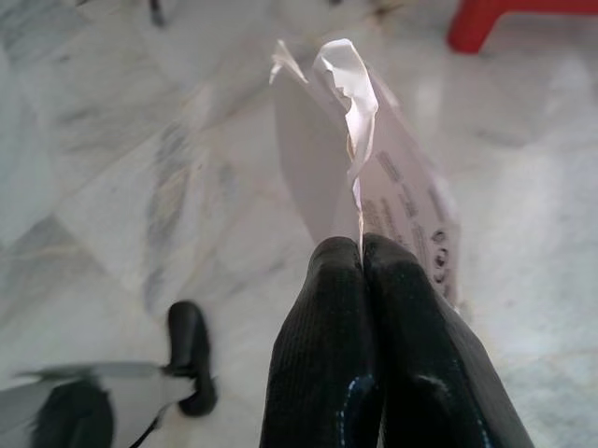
Q: depth of the spot at pixel (217, 252)
Use cm. Tell me briefly.
A: Roughly 72.7 centimetres from the viewpoint.
Q: The spot at pixel (75, 189) is less than 40 centimetres from camera, true?
A: No
Q: What distance separates the spot at pixel (152, 32) from the camera in cm? Tell me briefly.
A: It's roughly 89.3 centimetres from the lens.
Q: Given the spot at pixel (161, 177) and the spot at pixel (583, 361), return the one farther from the camera. Tell me briefly.
A: The spot at pixel (161, 177) is farther.
